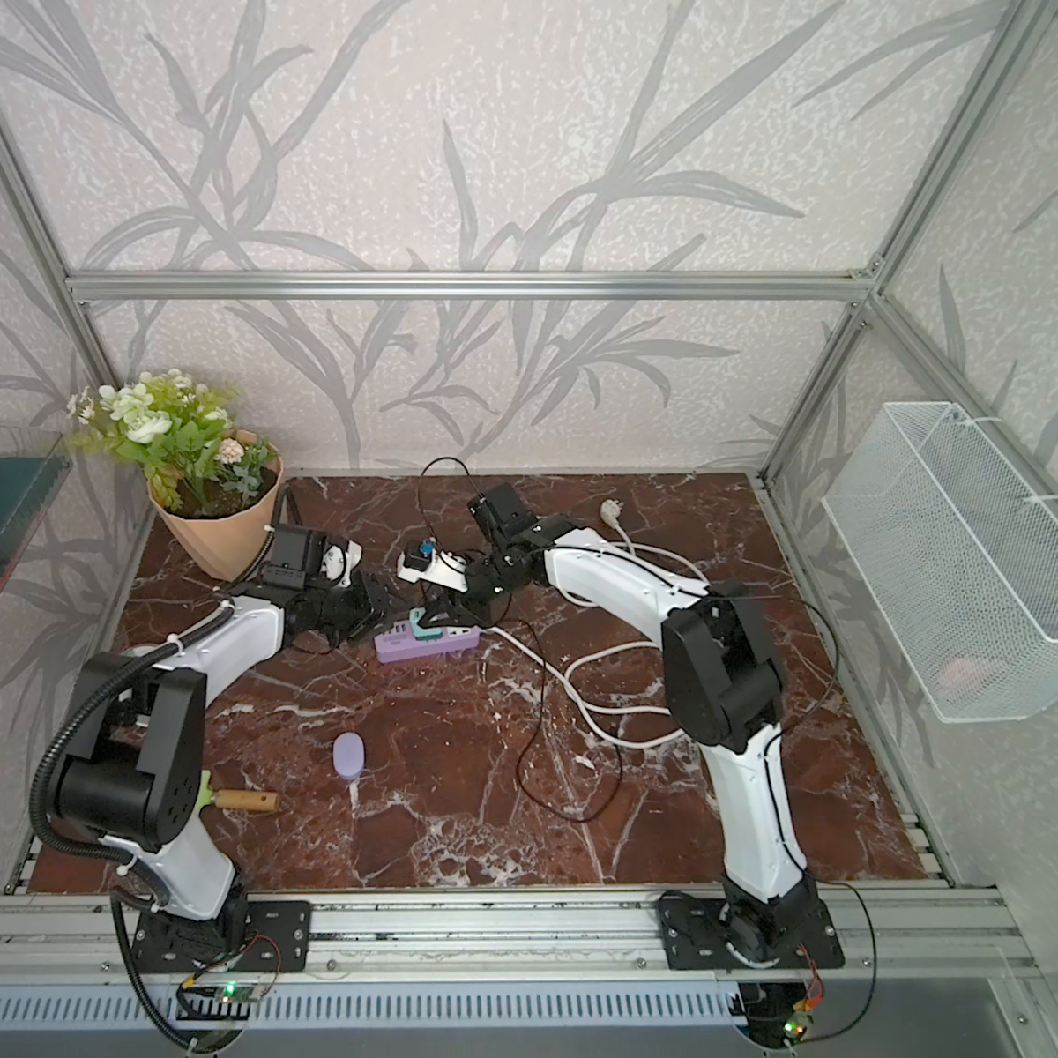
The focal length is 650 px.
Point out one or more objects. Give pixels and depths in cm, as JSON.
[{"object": "artificial white flower plant", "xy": [176, 428], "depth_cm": 88.7}, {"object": "white wire mesh basket", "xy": [1006, 624], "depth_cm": 62.2}, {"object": "aluminium base rail", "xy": [920, 936], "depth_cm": 76.3}, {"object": "green garden fork wooden handle", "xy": [243, 800], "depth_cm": 83.2}]
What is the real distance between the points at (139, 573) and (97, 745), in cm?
67.2
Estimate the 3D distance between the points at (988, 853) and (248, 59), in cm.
130.6
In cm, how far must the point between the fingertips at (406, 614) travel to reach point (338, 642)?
10.8
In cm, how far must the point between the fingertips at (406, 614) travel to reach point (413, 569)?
10.9
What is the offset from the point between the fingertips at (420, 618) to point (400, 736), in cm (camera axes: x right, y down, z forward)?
-2.7, 16.4, -1.1
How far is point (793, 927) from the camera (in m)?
0.652
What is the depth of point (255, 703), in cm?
93.9
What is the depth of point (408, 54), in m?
0.763
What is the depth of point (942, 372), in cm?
83.5
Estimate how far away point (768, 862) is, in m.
0.625
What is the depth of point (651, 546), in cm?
110.9
